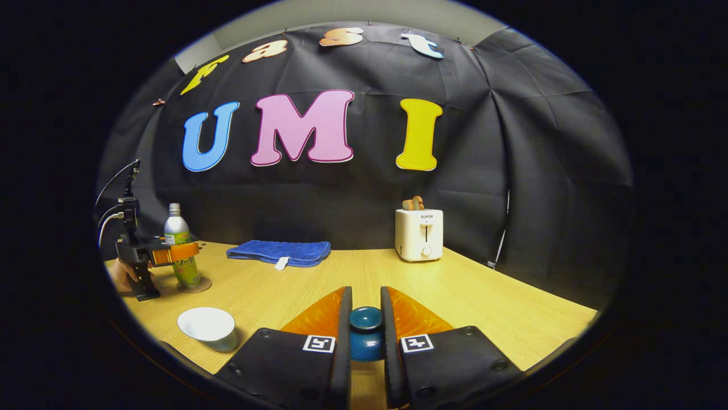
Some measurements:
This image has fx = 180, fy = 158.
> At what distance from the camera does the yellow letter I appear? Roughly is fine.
55 centimetres
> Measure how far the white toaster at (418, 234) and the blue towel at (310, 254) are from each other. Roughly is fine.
34 centimetres
